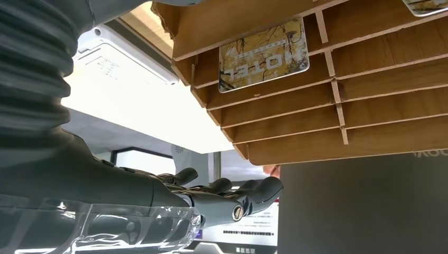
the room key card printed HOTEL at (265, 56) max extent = 52 mm
